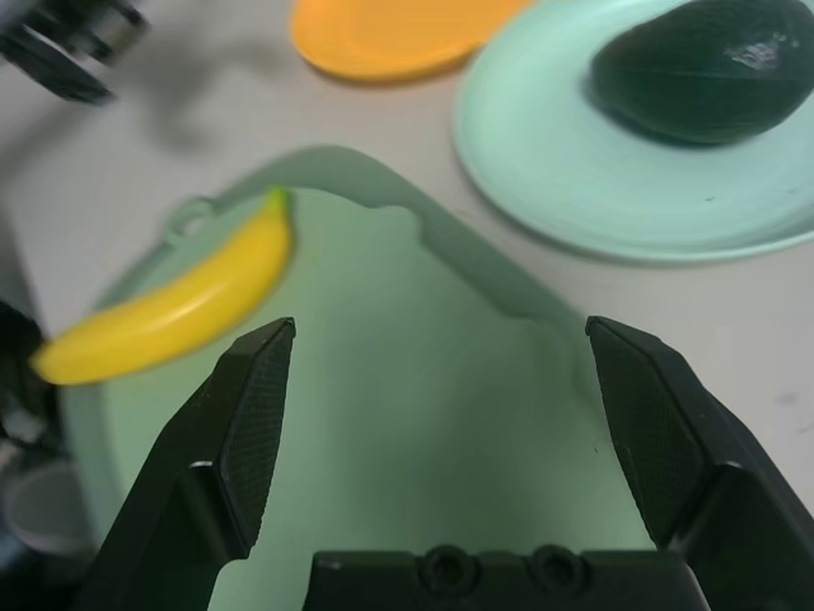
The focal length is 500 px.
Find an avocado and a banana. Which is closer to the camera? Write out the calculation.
Avocado: pixel (714, 73), depth ≈ 19.7 cm
Banana: pixel (165, 323), depth ≈ 24.6 cm
Comparison: 19.7 < 24.6
Closer to the camera: avocado
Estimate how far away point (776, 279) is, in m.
0.184
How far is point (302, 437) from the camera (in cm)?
21.9
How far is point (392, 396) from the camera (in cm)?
21.5
